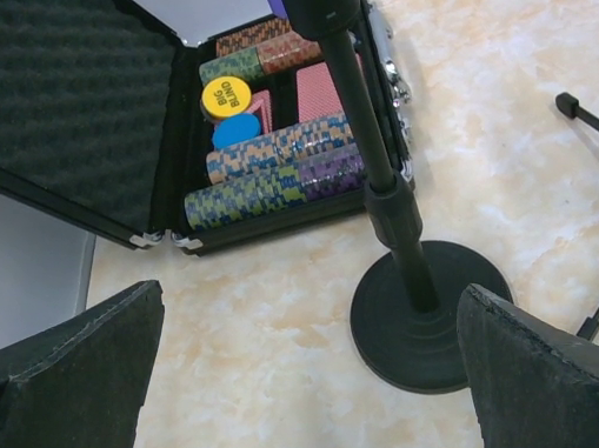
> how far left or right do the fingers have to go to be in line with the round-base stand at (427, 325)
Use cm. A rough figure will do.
8 cm right, more or less.
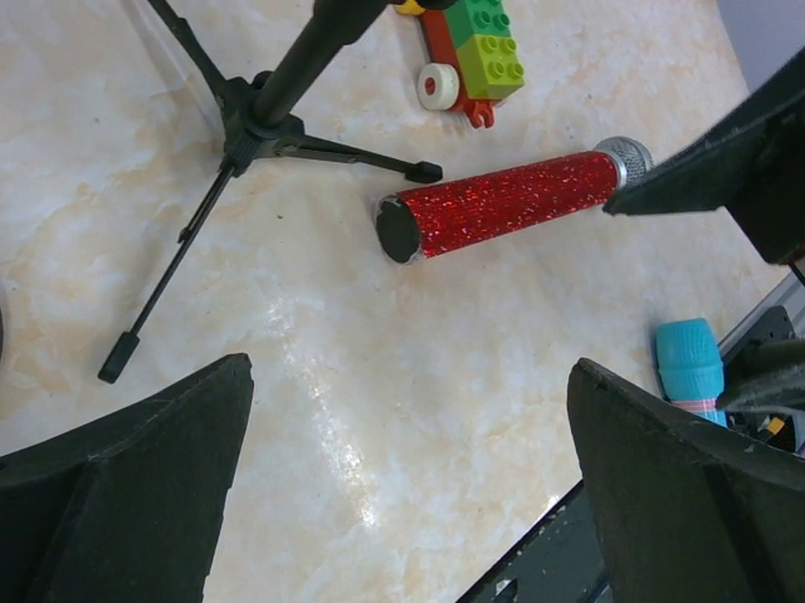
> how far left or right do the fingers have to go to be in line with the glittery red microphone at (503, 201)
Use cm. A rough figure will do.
6 cm right, more or less.
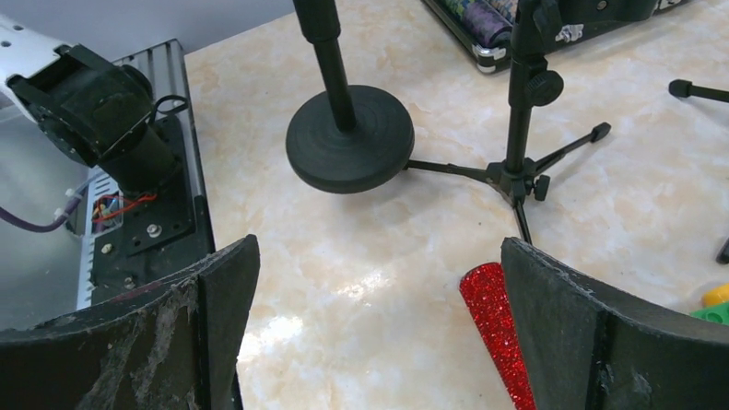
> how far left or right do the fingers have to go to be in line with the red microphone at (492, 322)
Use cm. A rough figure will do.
7 cm right, more or less.
